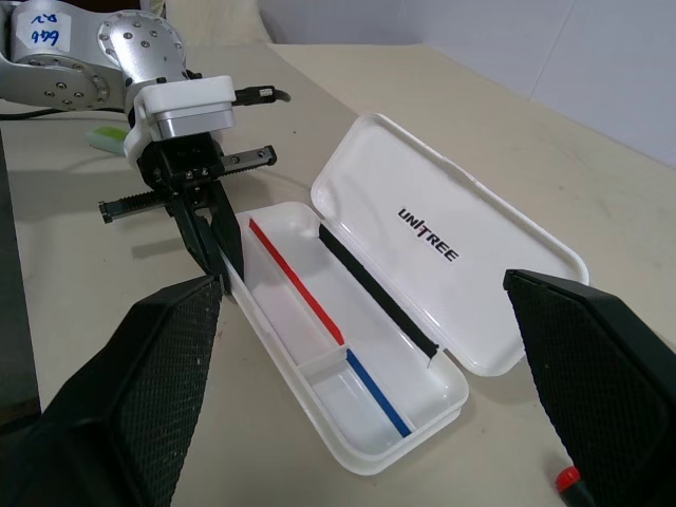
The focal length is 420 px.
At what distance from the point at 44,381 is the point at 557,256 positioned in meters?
0.279

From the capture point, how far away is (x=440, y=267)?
0.882 feet

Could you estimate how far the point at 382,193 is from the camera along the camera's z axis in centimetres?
30.2

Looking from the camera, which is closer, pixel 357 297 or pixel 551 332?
pixel 551 332

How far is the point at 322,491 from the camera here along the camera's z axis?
0.648 ft

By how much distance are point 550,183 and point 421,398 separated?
349 millimetres

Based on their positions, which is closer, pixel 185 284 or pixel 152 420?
pixel 152 420

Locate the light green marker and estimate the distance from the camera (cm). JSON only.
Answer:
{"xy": [107, 134], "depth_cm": 37.3}

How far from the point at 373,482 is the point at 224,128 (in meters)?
0.201

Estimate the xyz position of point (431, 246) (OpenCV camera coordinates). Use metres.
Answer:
(0.065, -0.004, 0.275)

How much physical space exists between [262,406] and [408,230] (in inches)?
5.76

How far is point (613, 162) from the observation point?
55.0 cm

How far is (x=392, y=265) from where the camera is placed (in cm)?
29.0

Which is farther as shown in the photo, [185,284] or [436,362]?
[436,362]

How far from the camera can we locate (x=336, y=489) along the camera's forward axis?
0.653ft

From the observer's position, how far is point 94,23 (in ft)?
0.864

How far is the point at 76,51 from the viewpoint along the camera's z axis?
253 millimetres

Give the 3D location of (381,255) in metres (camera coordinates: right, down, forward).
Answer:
(0.035, 0.001, 0.297)
